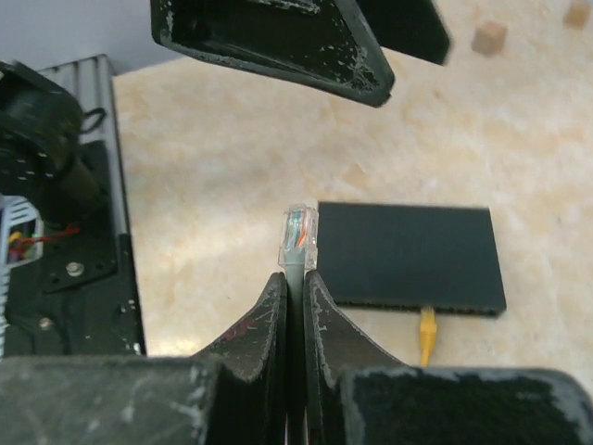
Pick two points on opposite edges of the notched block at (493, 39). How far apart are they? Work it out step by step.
Actual size ≈ 3.9 cm
Opposite edges: (476, 33), (504, 43)
Size in the image = √((504 - 476)² + (43 - 33)²) = 30 px
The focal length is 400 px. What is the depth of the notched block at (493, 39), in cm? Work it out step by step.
Distance from the camera = focal length × actual size / size in the image = 400 × 3.9 / 30 = 52.0 cm
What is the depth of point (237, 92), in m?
0.54
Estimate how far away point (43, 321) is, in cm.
35.1
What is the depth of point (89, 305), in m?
0.36
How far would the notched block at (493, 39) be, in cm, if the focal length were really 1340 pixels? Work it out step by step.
Distance from the camera = focal length × actual size / size in the image = 1340 × 3.9 / 30 = 174.2 cm
